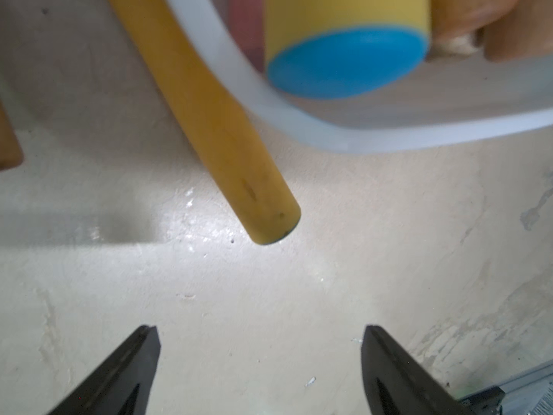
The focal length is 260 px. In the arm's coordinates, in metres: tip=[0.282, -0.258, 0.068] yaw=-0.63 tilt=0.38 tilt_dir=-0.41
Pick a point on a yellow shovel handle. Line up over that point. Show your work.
Yellow shovel handle: at (224, 136)
Spot straight below the gripper: (228, 260)
Gap right in the image ≈ -0.005 m
Gap up in the image ≈ 0.066 m
Image right, in the arm's axes = (cos(yaw), sin(yaw)) = (cos(-0.63), sin(-0.63)) = (0.808, -0.589)
Image up, in the arm's axes = (-sin(yaw), cos(yaw)) = (0.589, 0.808)
Move = gap right × image right + gap up × image up = -0.005 × (0.808, -0.589) + 0.066 × (0.589, 0.808) = (0.035, 0.056) m
Target = tip + move = (0.282, -0.258) + (0.035, 0.056) = (0.317, -0.202) m
Distance to move = √(0.035² + 0.056²) = 0.066 m
Lined up to begin with (within 0.02 m)? 0.066 ≥ 0.02, so no
